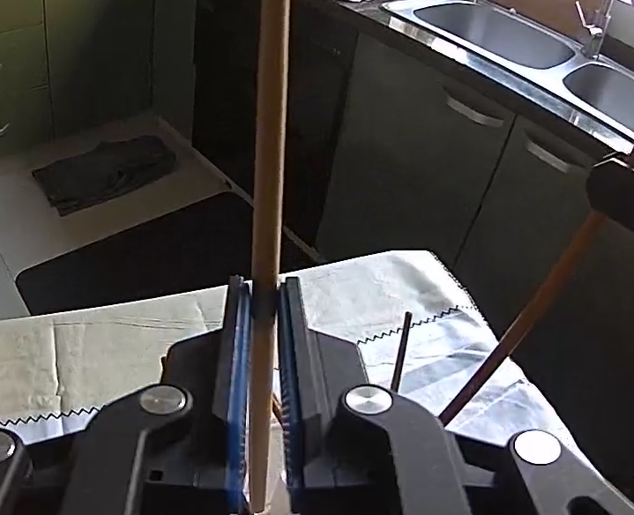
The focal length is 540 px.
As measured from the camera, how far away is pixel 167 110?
1.870 meters

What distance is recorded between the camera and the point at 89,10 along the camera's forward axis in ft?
4.865

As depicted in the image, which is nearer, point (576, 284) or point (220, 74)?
point (576, 284)

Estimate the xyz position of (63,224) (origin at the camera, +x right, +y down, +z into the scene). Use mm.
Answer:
(-788, -85, 1570)

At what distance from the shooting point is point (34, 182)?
167.5 centimetres

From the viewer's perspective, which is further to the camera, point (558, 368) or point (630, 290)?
point (558, 368)

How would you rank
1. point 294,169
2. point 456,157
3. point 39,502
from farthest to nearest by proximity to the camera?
point 294,169, point 456,157, point 39,502

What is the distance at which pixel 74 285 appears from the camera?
140.7 centimetres

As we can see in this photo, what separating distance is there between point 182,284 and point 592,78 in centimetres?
119.0

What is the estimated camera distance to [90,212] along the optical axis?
1.623 m

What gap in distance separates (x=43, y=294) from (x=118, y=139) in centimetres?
77.0

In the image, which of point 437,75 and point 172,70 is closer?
point 437,75

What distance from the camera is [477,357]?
0.565 meters

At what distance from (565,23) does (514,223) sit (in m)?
0.607

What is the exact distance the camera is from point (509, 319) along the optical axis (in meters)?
1.139

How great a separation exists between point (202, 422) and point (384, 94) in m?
1.123

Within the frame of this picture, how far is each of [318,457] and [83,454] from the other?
0.034 m

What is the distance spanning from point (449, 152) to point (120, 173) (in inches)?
46.01

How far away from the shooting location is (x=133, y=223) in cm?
162.6

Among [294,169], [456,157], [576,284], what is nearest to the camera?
[576,284]

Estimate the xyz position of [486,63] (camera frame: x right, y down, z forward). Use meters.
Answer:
(0.336, -0.362, 0.970)

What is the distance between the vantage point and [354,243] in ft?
4.662

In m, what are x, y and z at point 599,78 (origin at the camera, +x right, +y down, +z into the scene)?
(0.682, -0.391, 1.114)
